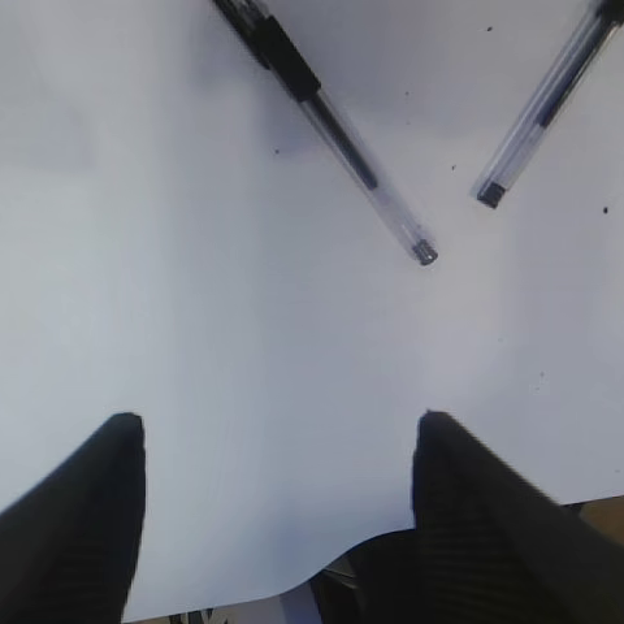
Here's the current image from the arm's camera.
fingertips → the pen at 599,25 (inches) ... 8.9
